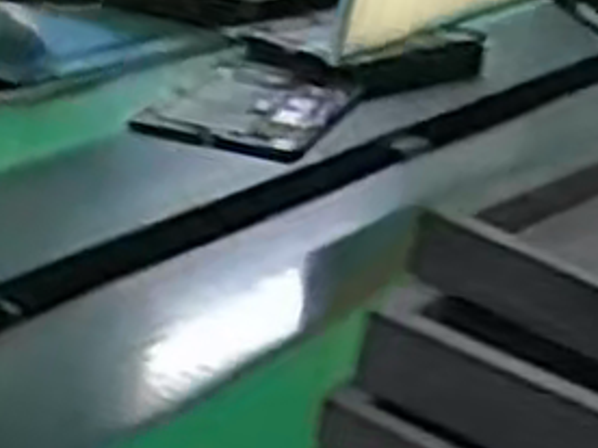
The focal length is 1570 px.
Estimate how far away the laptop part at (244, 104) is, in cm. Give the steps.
Edge pixels: (129, 125), (360, 92)
True size ≈ 22.7 cm
Apparent size = √((360 − 129)² + (125 − 92)²) = 233 px
Depth = focal length × true size / apparent size = 1570 × 22.7 / 233 = 153.0 cm
